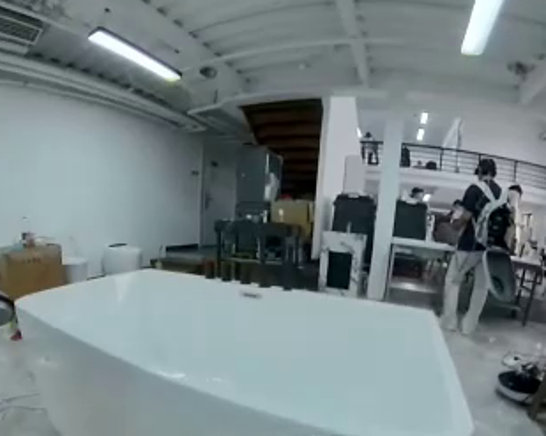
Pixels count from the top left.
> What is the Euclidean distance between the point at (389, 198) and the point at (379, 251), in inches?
About 25in.
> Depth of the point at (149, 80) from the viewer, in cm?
About 348cm.
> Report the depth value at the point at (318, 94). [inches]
About 136in.
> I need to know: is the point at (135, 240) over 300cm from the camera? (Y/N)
Y.
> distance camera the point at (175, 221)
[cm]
About 477cm.
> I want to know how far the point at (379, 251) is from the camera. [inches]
About 116in.
